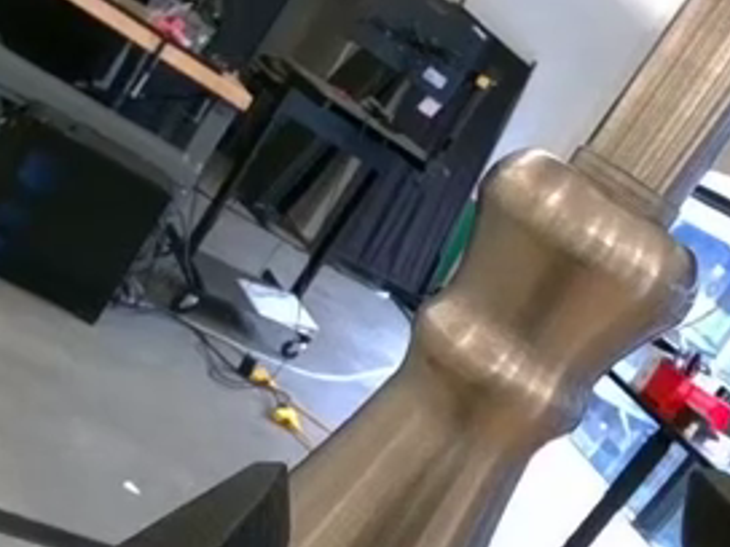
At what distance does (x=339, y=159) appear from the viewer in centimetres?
357.9

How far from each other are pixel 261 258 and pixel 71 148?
1.359 meters

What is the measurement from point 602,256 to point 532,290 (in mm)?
12

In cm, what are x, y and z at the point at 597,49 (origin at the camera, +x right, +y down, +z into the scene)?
(125.7, -120.1, 475.2)

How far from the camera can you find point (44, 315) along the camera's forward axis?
99.50 inches

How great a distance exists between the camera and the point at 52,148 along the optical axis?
2.507m

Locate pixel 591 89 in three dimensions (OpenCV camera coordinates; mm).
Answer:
(1252, -1004, 4831)

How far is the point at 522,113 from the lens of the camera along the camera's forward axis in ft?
15.615

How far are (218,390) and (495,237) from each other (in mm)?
2713

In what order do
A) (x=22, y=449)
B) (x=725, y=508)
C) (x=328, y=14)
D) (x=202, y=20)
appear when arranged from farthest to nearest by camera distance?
1. (x=328, y=14)
2. (x=202, y=20)
3. (x=22, y=449)
4. (x=725, y=508)

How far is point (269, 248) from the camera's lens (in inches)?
148.25

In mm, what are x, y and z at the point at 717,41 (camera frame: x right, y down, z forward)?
(55, -36, 135)

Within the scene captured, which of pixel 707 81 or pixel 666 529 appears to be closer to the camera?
pixel 707 81

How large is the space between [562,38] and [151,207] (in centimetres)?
284.9

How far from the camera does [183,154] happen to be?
278.2cm

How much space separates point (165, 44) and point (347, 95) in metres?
0.831

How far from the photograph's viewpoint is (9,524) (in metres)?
1.679

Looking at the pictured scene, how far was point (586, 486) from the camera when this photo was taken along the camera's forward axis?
11.418 feet

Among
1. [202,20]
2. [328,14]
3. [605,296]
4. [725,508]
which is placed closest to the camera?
[725,508]

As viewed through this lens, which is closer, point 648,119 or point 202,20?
point 648,119

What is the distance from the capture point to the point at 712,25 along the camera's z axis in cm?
13.6

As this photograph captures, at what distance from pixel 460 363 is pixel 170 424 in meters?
2.362

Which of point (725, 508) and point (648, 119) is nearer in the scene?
point (725, 508)
